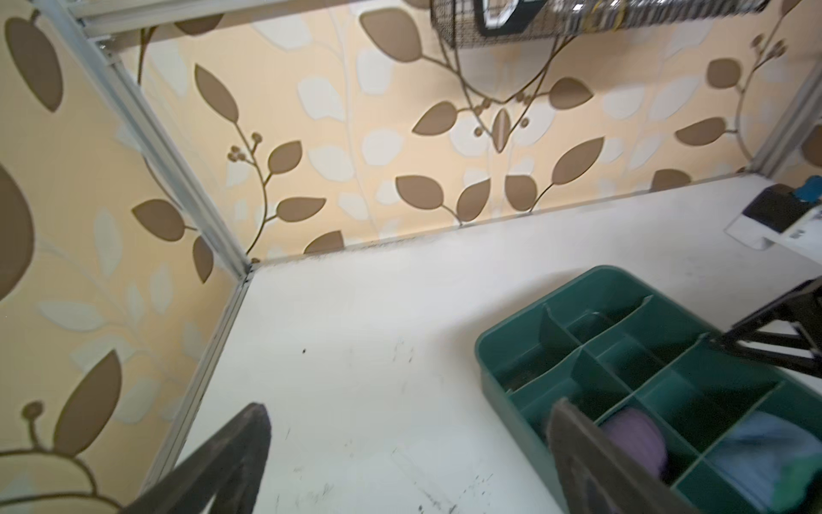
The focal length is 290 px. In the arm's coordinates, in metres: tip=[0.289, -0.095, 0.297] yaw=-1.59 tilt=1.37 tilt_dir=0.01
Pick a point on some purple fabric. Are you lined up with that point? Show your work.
Purple fabric: pixel (629, 427)
Where the gripper would land, going straight down: below the picture
Offset right in the picture ≈ 0.194 m
Offset up in the picture ≈ 0.077 m
Picture right, in the arm's axes = (cos(yaw), sin(yaw)) = (cos(-1.59), sin(-1.59)) = (-0.019, -1.000)
Picture up, in the arm's axes = (-sin(yaw), cos(yaw)) = (1.000, -0.019)
Move = offset right × picture right + offset up × picture up = 0.194 × (-0.019, -1.000) + 0.077 × (1.000, -0.019) = (0.073, -0.195) m
Target = tip + move = (0.289, -0.095) + (0.073, -0.195) = (0.362, -0.290) m
Length of the move = √(0.073² + (-0.195)²) = 0.208 m
Lined up (within 0.02 m)? 0.208 ≥ 0.02, so no
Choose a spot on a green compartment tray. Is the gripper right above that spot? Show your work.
Green compartment tray: pixel (606, 347)
Where the gripper would land, going straight down: below the picture
Offset right in the picture ≈ 0.245 m
Offset up in the picture ≈ 0.190 m
Picture right, in the arm's axes = (cos(yaw), sin(yaw)) = (cos(-1.59), sin(-1.59)) = (-0.019, -1.000)
Picture up, in the arm's axes = (-sin(yaw), cos(yaw)) = (1.000, -0.019)
Move = offset right × picture right + offset up × picture up = 0.245 × (-0.019, -1.000) + 0.190 × (1.000, -0.019) = (0.185, -0.249) m
Target = tip + move = (0.289, -0.095) + (0.185, -0.249) = (0.474, -0.344) m
Length of the move = √(0.185² + (-0.249)²) = 0.310 m
Lined up (within 0.02 m)? 0.310 ≥ 0.02, so no
